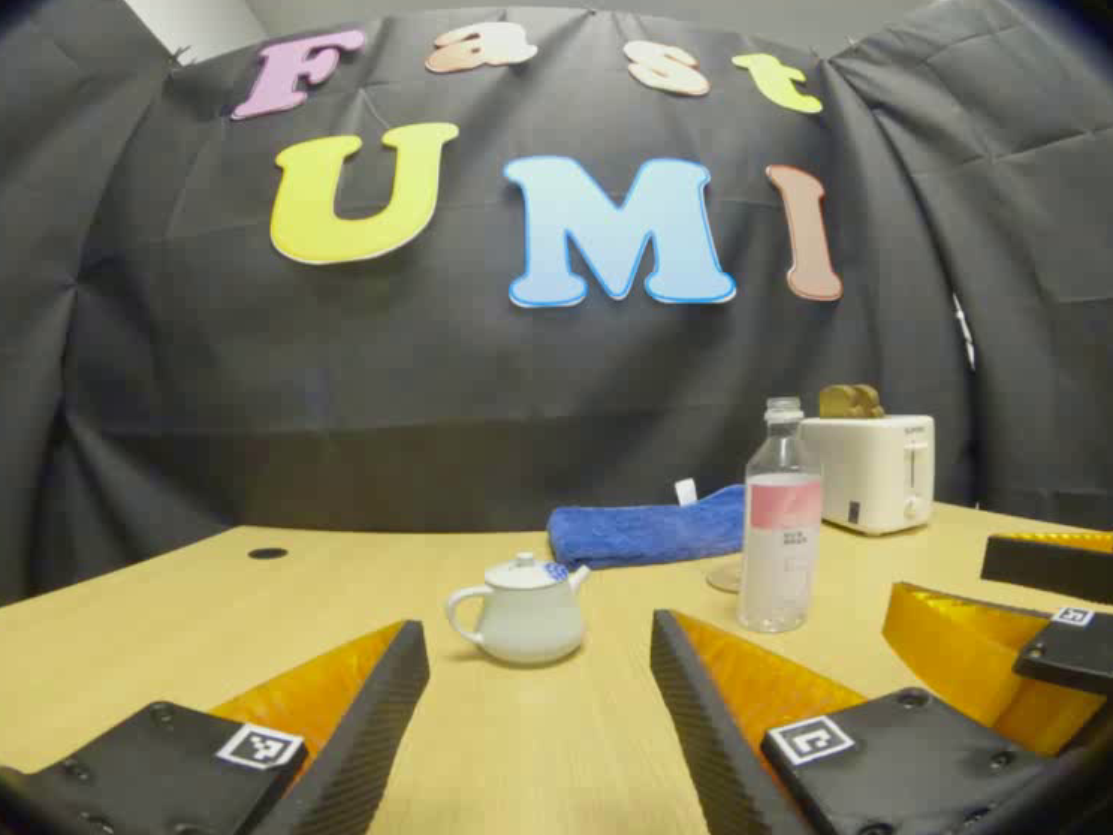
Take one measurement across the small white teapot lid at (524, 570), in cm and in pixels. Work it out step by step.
Actual span ~ 5.8 cm
Opposite edges: (486, 570), (564, 570)
Span in the image = 564 - 486 = 78 px
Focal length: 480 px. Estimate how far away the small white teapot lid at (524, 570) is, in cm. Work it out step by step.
Depth = focal length * actual span / span in the image = 480 * 5.8 / 78 = 35.7 cm
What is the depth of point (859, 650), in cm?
25.4
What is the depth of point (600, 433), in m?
0.738
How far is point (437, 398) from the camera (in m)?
0.730
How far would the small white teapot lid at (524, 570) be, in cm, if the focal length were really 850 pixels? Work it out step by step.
Depth = focal length * actual span / span in the image = 850 * 5.8 / 78 = 63.2 cm
